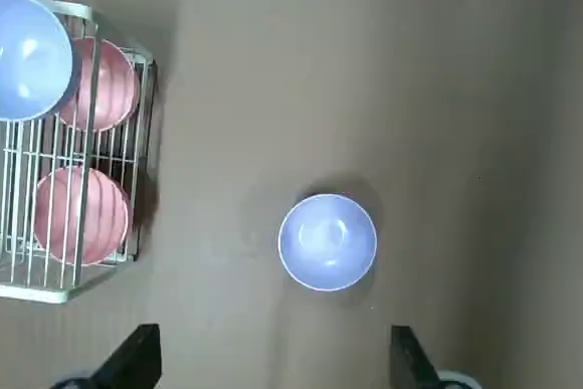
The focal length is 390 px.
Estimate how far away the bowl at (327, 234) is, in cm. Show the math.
Actual size ≈ 13.8 cm
Opposite edges: (278, 242), (376, 242)
Apparent size = 376 - 278 = 98 px
Depth = focal length × actual size / apparent size = 390 × 13.8 / 98 = 54.9 cm
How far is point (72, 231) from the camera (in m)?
0.531
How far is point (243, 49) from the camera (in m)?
0.581
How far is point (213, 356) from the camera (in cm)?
61.6
